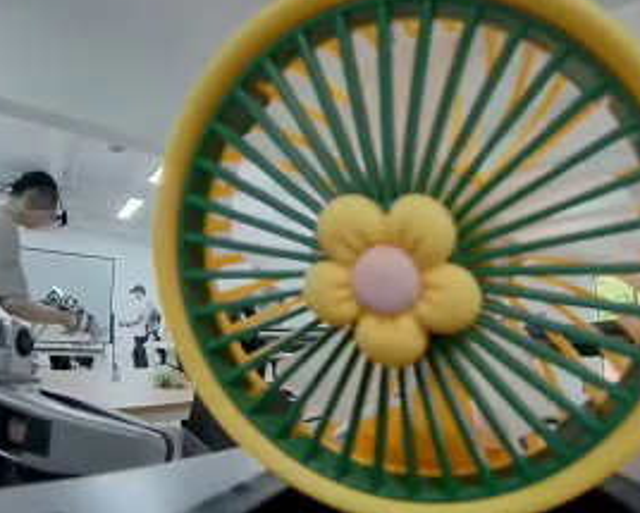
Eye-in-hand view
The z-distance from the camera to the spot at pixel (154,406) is 1.39 metres.
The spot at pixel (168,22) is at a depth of 2.52 metres.
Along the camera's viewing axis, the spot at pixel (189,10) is 2.57 metres out.
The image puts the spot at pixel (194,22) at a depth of 2.63 metres.
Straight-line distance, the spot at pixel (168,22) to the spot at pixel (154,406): 2.58 metres.
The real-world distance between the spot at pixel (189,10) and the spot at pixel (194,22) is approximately 0.10 metres.
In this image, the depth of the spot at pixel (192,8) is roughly 2.57 metres.
